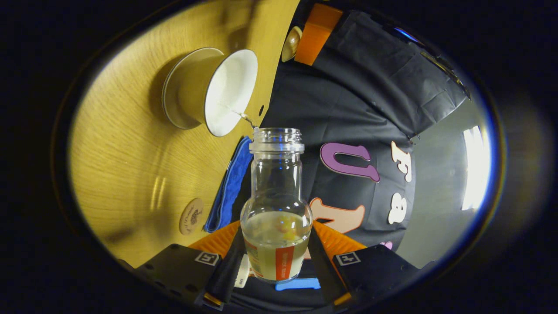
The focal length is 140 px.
Who is nearer to the camera, the point at (253, 229) or the point at (324, 222)? the point at (253, 229)
Distance from camera to the point at (343, 230) minus distance to the point at (356, 250): what is it? 0.461 m
What's nearer the camera in this picture, the point at (268, 251) or the point at (362, 66)? the point at (268, 251)
